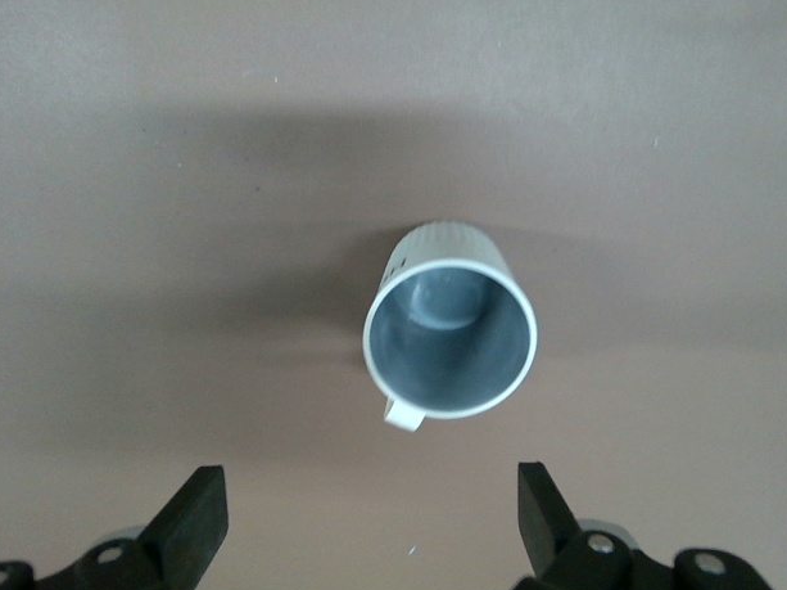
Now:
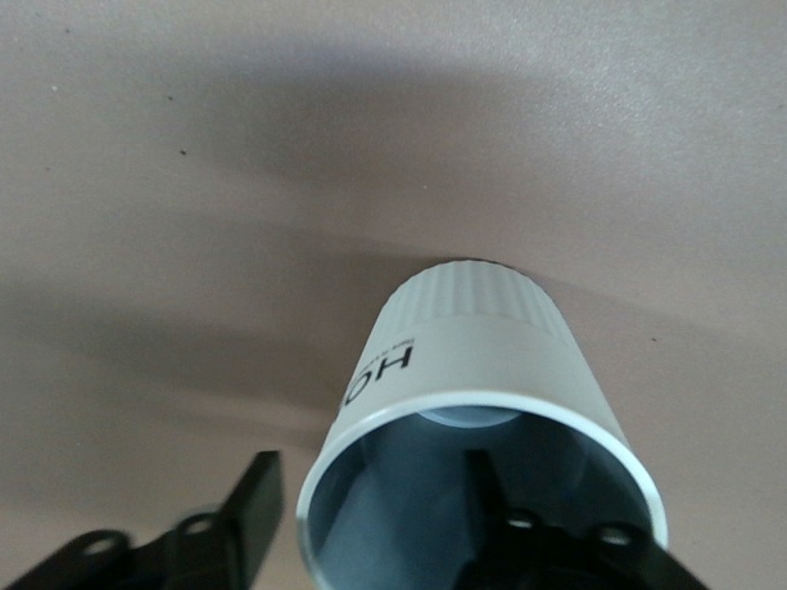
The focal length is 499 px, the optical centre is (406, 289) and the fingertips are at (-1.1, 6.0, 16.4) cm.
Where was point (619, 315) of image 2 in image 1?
[530, 240]
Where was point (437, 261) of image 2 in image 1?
[417, 225]
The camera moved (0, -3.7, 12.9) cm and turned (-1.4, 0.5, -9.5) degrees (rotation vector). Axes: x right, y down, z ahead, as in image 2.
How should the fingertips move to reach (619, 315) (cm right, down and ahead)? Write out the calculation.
In image 1: (530, 240)
Lens distortion: small
Corrected for the turn = (530, 240) rotated by (1.4, -0.5, 9.5) degrees = (533, 249)
Disparity in x = 533 - 619 = -86 px
Pixels from centre = 533 - 406 = 127 px
Depth = (focal length * move right - pixels from centre * move ahead) / disparity = (499 * 0 - 127 * 12.9) / (-86) = (0 - 1638.3) / (-86) = -1638.3 / (-86) = 19.1 cm
Right of the camera = (x - centre x) * depth / focal length = (619 - 406) * 19.1 / 499 = 8.2 cm
Down from the camera = (y - centre y) * depth / focal length = (315 - 289) * 19.1 / 499 = 1.0 cm
From the fingertips = (right, down, depth) - fingertips = (8.2, 1.0, 19.1) - (-1.1, 6.0, 16.4) = (9.3, -5.0, 2.7) cm
Between the fingers? no
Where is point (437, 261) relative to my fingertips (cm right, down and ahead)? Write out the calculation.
In image 1: (417, 225)
Lens distortion: small
Corrected for the turn = (417, 225) rotated by (1.4, -0.5, 9.5) degrees = (424, 215)
Disparity in y = 215 - 261 = -46 px
Pixels from centre = 215 - 289 = -74 px
Depth = (focal length * move down - pixels from centre * move ahead) / disparity = (499 * (-3.7) - (-74) * 12.9) / (-46) = (-1846.3 - (-954.6)) / (-46) = -891.7 / (-46) = 19.4 cm
Right of the camera = (x - centre x) * depth / focal length = (437 - 406) * 19.4 / 499 = 1.2 cm
Down from the camera = (y - centre y) * depth / focal length = (261 - 289) * 19.4 / 499 = -1.1 cm
From the fingertips = (right, down, depth) - fingertips = (1.2, -1.1, 19.4) - (-1.1, 6.0, 16.4) = (2.3, -7.1, 3.0) cm
Between the fingers? no
